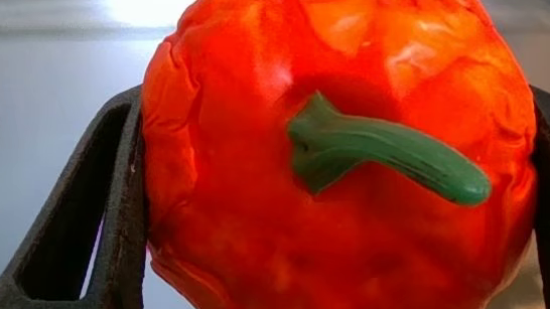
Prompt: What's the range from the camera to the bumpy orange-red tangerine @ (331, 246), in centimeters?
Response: Around 9.5 centimeters.

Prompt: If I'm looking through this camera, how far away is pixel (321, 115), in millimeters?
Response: 91 millimeters from the camera.

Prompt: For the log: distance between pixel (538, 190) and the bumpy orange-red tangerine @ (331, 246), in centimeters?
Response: About 3.5 centimeters, straight-line.

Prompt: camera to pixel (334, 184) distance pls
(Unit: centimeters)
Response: Around 9.4 centimeters.

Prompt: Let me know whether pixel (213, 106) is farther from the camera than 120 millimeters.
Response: No.

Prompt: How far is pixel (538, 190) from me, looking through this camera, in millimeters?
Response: Roughly 103 millimeters.

